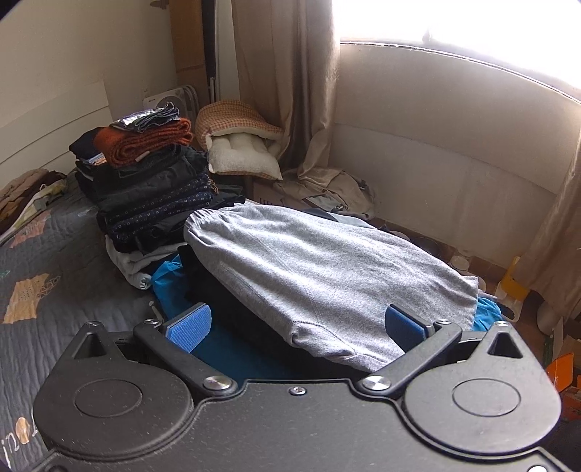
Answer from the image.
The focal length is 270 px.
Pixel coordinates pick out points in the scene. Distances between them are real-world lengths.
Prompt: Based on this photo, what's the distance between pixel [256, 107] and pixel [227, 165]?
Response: around 61 cm

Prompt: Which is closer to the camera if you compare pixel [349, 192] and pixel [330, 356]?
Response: pixel [330, 356]

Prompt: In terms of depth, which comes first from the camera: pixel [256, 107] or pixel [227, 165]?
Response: pixel [227, 165]

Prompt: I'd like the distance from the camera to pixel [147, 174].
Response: around 50 cm

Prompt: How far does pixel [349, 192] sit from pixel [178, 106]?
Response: around 132 cm

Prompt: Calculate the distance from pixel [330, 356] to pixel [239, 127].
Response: around 120 cm

